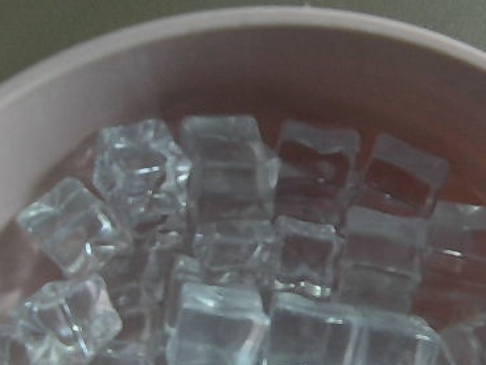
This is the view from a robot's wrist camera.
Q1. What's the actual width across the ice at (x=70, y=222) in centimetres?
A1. roughly 2.3 cm

